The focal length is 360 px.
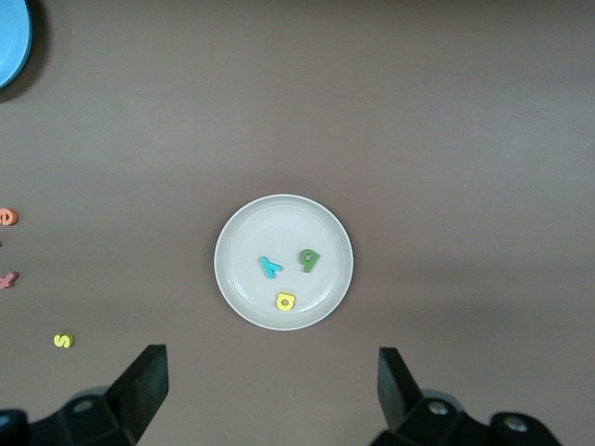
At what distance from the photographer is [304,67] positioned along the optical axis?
0.506 m

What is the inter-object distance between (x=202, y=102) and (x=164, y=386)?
0.447m

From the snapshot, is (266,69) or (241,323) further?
(241,323)

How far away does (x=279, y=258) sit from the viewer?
0.533 meters

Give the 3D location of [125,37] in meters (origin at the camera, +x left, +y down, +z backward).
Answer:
(0.248, -0.265, -0.505)

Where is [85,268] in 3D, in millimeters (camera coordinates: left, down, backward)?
(326, 68, -545)

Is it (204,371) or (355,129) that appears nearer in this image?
(355,129)

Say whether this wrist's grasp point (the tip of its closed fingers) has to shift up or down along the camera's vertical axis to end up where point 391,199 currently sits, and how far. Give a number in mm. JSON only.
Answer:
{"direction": "up", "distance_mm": 96}

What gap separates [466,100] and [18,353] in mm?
782

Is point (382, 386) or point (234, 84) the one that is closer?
point (382, 386)

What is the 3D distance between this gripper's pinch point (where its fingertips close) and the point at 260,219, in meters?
0.368

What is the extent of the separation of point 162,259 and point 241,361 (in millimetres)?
199

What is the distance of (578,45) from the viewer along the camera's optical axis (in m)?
0.498

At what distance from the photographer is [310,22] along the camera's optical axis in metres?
0.500

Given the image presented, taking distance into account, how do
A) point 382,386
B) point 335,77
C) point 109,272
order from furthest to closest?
point 109,272 → point 335,77 → point 382,386

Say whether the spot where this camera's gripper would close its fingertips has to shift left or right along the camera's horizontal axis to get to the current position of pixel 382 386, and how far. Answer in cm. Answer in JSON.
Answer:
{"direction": "right", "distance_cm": 4.4}

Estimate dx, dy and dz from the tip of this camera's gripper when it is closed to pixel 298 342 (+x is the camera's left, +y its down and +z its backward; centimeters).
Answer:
(-0.9, 12.2, -38.9)

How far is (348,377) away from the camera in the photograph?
0.558m

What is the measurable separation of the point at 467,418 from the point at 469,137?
1.600 feet

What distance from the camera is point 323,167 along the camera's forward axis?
52.2cm

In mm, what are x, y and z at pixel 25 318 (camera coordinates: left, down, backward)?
(428, 146, -556)

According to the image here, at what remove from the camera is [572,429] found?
0.560m

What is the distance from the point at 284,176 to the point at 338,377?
322mm

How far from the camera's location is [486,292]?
1.768 feet

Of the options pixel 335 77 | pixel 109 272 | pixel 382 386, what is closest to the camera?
pixel 382 386

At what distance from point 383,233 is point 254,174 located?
8.21 inches

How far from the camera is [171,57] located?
507 millimetres
